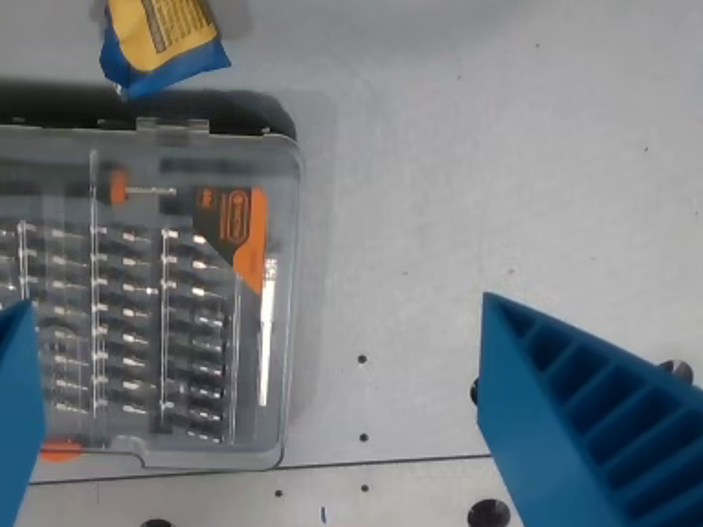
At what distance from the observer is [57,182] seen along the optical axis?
1.248 feet

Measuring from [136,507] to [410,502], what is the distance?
0.114 metres

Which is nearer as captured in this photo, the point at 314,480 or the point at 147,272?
the point at 147,272

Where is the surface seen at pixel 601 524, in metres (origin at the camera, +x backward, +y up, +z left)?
(-0.114, -0.026, -0.025)

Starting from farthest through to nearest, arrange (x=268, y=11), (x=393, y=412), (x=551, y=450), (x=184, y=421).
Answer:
(x=393, y=412) > (x=184, y=421) > (x=268, y=11) > (x=551, y=450)

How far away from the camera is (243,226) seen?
1.268ft

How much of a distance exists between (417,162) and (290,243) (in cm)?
5.7

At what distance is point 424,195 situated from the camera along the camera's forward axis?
414mm

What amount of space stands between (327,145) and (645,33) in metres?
0.116

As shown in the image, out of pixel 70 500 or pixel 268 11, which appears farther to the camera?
pixel 70 500

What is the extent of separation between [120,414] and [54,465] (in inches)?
1.89

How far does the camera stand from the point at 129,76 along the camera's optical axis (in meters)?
0.361

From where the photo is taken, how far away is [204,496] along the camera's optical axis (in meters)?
0.455

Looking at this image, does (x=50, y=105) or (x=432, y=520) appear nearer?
(x=50, y=105)

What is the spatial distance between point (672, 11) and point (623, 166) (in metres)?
0.056

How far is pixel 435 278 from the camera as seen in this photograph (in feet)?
1.403

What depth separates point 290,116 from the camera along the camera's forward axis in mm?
399

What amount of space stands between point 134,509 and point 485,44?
0.232 metres

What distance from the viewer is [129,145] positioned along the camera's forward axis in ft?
1.249

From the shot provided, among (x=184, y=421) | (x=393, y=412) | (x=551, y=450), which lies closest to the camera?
(x=551, y=450)

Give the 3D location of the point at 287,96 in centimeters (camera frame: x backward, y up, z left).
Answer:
(-39.6, 5.9, 2.3)

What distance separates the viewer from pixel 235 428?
1.369 feet

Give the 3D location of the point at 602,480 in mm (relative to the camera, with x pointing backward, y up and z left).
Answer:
(-115, -22, -25)
